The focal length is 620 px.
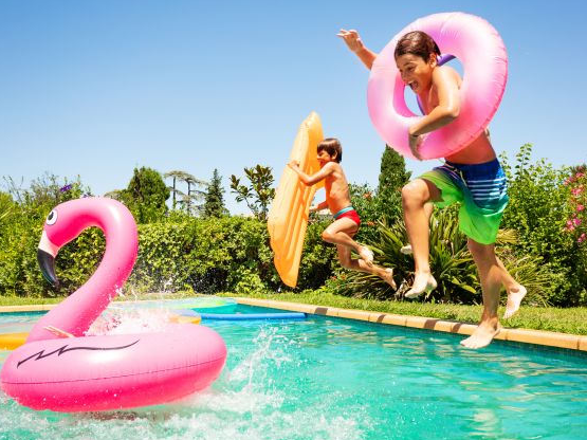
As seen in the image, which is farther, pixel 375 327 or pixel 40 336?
pixel 375 327

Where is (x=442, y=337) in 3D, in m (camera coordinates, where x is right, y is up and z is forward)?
(1.84, -1.46, 7.70)

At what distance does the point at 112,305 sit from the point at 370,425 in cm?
661

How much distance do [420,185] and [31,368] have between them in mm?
2953

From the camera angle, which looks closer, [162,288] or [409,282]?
[409,282]

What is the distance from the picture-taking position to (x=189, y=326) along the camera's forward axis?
4.68 meters

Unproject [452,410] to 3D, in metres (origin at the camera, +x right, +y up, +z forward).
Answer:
(1.19, -1.43, 4.67)

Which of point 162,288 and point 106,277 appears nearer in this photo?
point 106,277

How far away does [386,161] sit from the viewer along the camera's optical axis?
22.3 m

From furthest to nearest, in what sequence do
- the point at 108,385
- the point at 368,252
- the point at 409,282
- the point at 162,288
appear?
the point at 162,288 → the point at 409,282 → the point at 368,252 → the point at 108,385

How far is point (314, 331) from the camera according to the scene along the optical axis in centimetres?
848

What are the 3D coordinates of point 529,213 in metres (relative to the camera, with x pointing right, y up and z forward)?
(4.38, 0.13, 11.65)

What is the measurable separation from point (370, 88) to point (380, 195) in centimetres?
791

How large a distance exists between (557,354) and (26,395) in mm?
5171

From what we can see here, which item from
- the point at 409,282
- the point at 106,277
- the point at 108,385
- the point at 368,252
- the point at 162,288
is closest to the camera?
the point at 108,385

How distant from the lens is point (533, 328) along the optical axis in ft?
23.7

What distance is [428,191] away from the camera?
430 centimetres

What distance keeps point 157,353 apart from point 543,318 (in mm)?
5488

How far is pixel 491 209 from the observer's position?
4325 millimetres

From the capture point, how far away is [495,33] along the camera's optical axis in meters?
4.09

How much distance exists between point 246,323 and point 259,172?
7.69m

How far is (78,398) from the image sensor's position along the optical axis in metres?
4.10

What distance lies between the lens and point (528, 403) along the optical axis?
486cm
